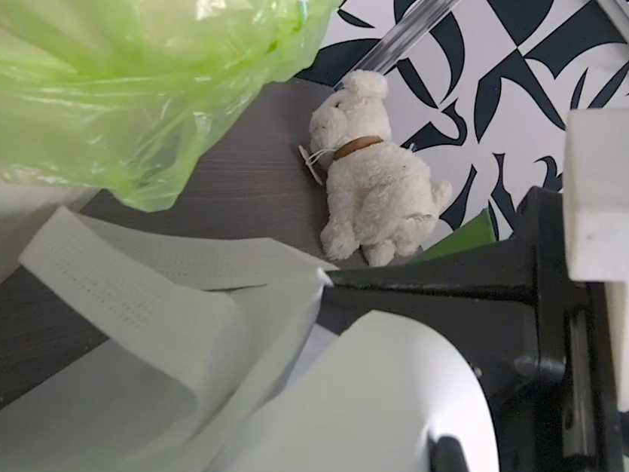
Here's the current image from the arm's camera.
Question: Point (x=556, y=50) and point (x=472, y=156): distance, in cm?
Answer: About 21.3 centimetres apart.

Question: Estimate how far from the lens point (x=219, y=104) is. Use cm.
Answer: It's 18.1 centimetres away.

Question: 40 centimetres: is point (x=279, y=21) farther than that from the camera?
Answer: no

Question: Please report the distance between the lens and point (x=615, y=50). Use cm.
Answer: I'd say 67.4 centimetres.

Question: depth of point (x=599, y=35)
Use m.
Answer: It's roughly 0.685 metres from the lens.

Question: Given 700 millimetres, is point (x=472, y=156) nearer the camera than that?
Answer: no

